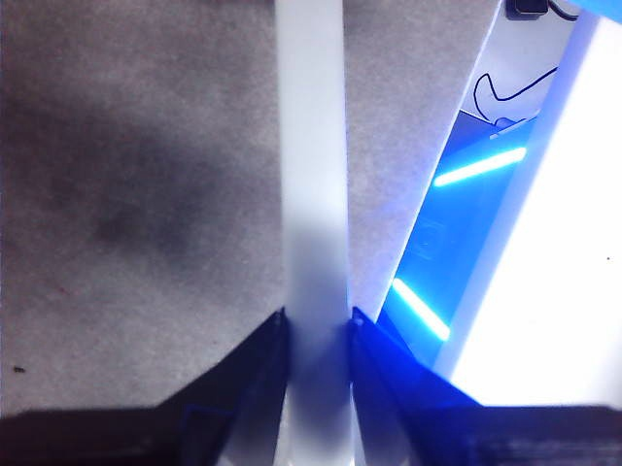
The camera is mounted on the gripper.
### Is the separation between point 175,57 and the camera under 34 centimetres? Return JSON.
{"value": true}

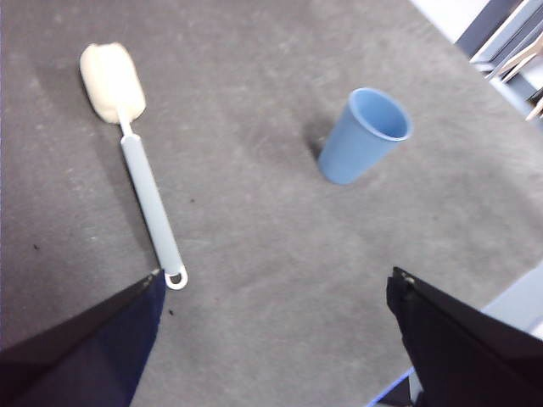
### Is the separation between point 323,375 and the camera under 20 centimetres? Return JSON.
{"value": false}

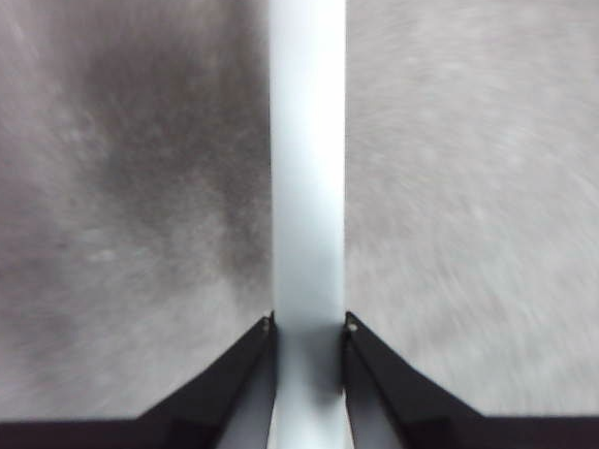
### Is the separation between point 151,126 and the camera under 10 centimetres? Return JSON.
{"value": false}

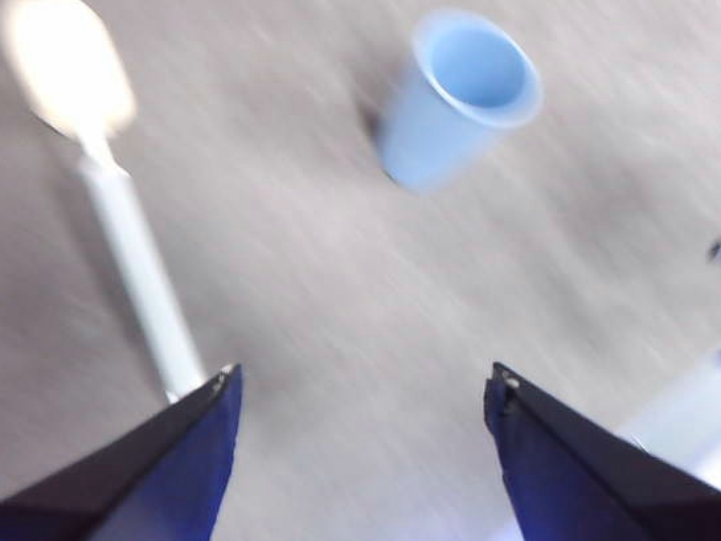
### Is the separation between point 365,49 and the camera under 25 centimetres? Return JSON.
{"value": false}

